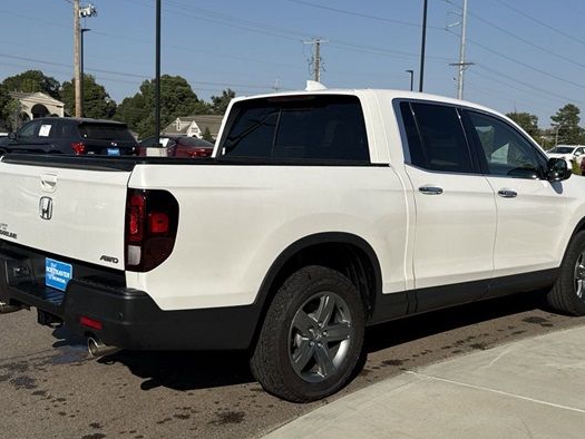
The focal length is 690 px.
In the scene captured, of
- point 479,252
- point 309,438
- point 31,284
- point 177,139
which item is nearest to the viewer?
point 309,438

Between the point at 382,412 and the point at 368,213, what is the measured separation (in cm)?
119

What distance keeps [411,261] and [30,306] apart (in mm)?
2440

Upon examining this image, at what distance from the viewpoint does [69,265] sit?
3.97 m

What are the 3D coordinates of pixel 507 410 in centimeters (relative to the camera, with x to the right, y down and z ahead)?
(124, 110, 400)

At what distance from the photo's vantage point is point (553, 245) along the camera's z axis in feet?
19.5

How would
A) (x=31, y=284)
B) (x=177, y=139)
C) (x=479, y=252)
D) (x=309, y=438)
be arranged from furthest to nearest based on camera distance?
(x=177, y=139)
(x=479, y=252)
(x=31, y=284)
(x=309, y=438)

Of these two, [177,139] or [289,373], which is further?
[177,139]

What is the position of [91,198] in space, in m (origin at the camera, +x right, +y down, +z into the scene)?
(-1.06, -0.11, 3.70)

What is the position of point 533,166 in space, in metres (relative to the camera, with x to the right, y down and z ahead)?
(2.04, -0.45, 5.85)

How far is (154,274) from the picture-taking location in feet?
11.4

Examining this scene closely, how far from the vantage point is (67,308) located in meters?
3.77

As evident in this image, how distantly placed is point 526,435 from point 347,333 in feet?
3.95

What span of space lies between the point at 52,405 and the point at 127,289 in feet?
3.93

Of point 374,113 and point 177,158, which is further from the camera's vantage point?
point 374,113

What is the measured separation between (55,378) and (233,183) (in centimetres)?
206

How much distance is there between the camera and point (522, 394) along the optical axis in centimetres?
424

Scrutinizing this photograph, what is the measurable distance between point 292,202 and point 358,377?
1.51 metres

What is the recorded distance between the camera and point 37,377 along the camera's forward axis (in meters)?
4.69

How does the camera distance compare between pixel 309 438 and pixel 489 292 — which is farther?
pixel 489 292

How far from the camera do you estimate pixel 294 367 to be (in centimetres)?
413

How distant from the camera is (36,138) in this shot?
18.8 m

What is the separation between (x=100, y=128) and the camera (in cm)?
1846
